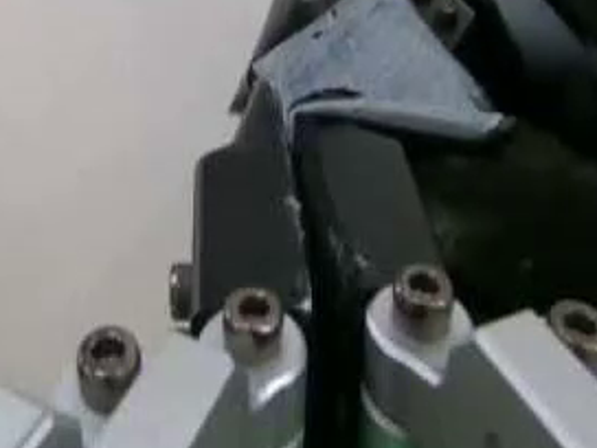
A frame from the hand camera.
The estimated depth of the spot at pixel column 3, row 53 from the camera is 63 centimeters.
From the lens, the spot at pixel column 165, row 222 is about 58 centimeters away.
The camera is separated from the spot at pixel column 141, row 172 by 59 centimeters.
Looking at the spot at pixel column 350, row 126 and the spot at pixel column 128, row 115, the one further back is the spot at pixel column 128, row 115.
The distance between the camera and the spot at pixel column 51, row 269 comes out to 64 centimeters.
